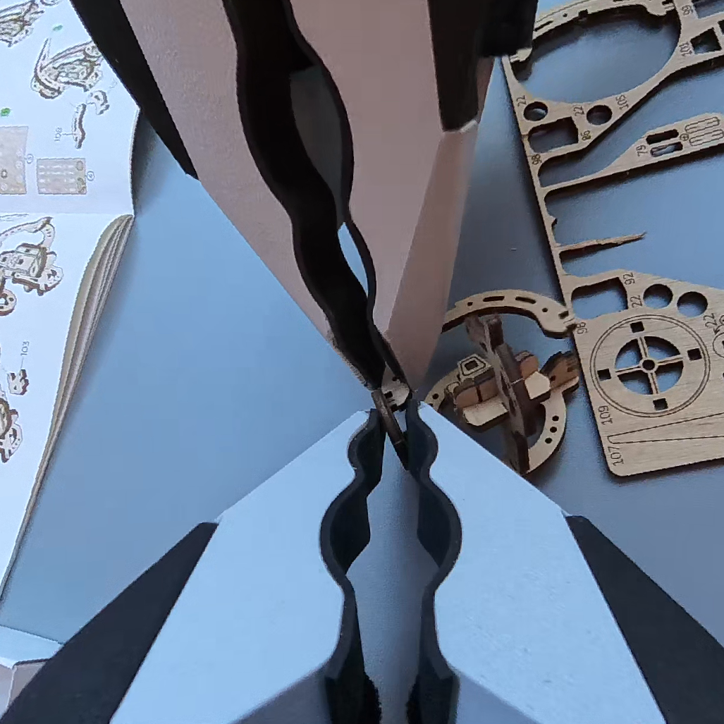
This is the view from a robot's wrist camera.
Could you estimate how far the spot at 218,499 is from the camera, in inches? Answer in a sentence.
Relative to the camera, the spot at 218,499 sits at a depth of 6.9 in.
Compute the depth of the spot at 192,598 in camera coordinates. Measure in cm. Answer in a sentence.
Relative to the camera, the spot at 192,598 sits at a depth of 7.8 cm.
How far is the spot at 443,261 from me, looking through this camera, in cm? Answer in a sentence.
From the viewpoint of this photo, the spot at 443,261 is 12.8 cm away.
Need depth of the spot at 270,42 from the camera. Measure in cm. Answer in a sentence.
The distance between the lens and the spot at 270,42 is 12.6 cm.
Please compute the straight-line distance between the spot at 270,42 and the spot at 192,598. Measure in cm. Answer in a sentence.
Going straight from the spot at 270,42 to the spot at 192,598 covers 10.6 cm.
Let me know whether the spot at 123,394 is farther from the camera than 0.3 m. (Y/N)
N
